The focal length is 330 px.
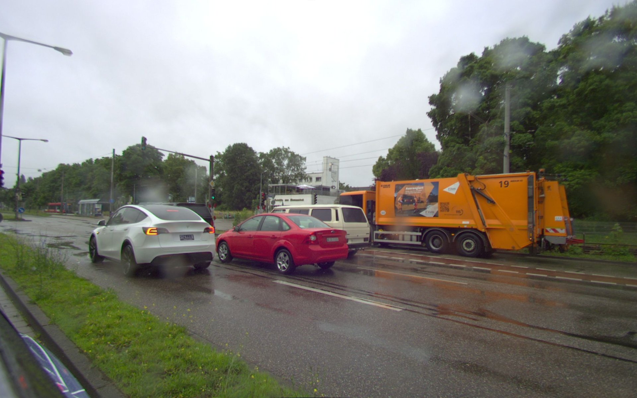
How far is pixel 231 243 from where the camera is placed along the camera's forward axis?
950cm

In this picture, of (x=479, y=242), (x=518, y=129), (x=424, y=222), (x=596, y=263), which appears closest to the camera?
(x=596, y=263)

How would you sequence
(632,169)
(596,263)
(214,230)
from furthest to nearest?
(632,169), (596,263), (214,230)

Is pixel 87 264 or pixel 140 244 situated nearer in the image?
pixel 140 244

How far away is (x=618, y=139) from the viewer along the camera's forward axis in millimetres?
22739

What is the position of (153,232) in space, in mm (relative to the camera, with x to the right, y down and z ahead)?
(-3281, 678, 6777)

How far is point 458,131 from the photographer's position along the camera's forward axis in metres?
29.4

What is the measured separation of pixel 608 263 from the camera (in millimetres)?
12683

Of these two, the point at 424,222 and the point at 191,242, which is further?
the point at 424,222

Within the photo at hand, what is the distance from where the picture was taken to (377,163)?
206 feet

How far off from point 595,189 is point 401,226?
15848mm

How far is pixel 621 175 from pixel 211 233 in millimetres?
25962

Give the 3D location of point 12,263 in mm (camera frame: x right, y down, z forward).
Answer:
(-7000, 1488, 7694)

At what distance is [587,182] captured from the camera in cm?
2174

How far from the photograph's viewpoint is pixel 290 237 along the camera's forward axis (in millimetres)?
7977

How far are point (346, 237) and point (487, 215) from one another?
25.5 ft

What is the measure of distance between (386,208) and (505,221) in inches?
202

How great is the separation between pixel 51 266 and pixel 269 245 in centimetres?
478

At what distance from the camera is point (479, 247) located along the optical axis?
1302 cm

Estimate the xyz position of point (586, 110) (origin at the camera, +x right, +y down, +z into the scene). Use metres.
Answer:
(20.41, -6.36, 24.72)

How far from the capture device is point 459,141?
29.3m

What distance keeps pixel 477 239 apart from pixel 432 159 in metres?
32.9

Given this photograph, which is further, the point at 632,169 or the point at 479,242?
the point at 632,169
